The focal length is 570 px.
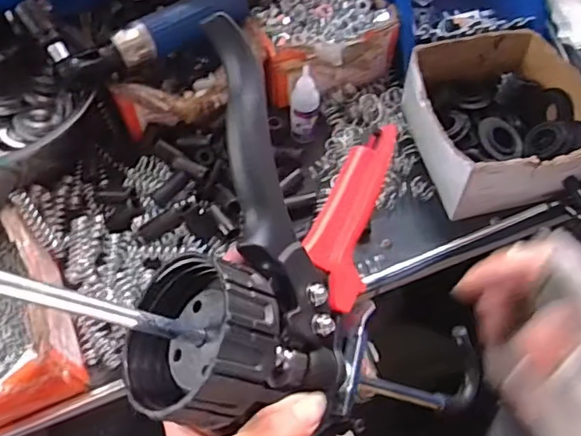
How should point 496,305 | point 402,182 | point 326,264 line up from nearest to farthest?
point 496,305 < point 326,264 < point 402,182

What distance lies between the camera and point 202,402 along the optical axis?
0.213 m

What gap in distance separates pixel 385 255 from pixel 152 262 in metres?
0.190

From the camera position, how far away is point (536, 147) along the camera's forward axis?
0.486 m

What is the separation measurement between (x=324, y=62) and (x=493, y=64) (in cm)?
16.3

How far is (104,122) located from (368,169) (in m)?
0.291

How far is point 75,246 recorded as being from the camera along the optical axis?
457mm

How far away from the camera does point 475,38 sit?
0.516m

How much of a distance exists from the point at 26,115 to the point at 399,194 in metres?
0.321

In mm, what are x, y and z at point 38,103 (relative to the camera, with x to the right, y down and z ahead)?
(-218, -100, 500)

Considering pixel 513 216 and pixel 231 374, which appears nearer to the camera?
pixel 231 374

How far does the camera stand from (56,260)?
0.461 m

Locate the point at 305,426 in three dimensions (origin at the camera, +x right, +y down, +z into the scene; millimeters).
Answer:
(7, 93, 253)

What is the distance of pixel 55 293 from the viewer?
7.83 inches

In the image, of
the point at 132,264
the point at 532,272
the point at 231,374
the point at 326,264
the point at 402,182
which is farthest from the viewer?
the point at 402,182

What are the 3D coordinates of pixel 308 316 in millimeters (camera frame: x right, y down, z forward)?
(9, 48, 279)

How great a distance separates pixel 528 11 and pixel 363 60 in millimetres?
180

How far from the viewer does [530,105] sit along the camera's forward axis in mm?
528

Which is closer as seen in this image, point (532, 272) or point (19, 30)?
point (532, 272)

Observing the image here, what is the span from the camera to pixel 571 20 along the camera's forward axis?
1.594ft

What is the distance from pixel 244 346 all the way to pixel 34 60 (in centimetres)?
40.5

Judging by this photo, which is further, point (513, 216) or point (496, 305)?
point (513, 216)

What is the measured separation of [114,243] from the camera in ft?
1.503
